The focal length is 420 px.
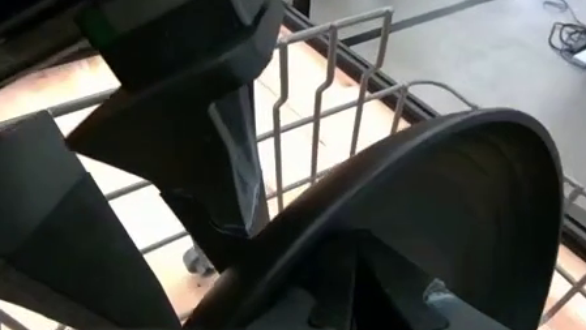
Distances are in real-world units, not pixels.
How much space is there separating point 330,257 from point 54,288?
60mm

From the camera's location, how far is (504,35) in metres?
2.197

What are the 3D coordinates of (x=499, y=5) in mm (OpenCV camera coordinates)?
(1224, -945, 2443)

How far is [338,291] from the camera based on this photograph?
0.069 metres

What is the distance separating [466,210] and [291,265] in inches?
3.94

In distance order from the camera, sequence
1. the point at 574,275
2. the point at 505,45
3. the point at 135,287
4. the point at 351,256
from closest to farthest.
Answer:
the point at 351,256 → the point at 135,287 → the point at 574,275 → the point at 505,45

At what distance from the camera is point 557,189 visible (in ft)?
0.514

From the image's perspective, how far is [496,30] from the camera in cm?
223.7

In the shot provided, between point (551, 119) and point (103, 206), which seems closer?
point (103, 206)

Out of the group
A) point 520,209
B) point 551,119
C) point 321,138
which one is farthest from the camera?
point 551,119

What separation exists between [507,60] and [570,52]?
37.4 centimetres

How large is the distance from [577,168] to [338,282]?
181.2 cm

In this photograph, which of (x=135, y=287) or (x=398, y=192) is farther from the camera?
(x=398, y=192)

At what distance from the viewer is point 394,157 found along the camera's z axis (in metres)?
0.100

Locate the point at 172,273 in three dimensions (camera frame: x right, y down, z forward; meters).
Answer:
(-0.091, 0.082, 0.323)

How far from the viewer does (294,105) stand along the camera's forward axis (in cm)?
47.0

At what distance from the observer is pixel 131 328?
0.104 meters

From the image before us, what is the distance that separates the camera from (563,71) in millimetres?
1992

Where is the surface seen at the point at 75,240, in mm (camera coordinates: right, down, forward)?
(-49, 17, 96)

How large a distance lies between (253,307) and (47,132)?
65 millimetres

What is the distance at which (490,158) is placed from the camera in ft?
0.486

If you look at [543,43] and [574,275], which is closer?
[574,275]

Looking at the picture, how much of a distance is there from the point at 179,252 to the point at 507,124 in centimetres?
27.1
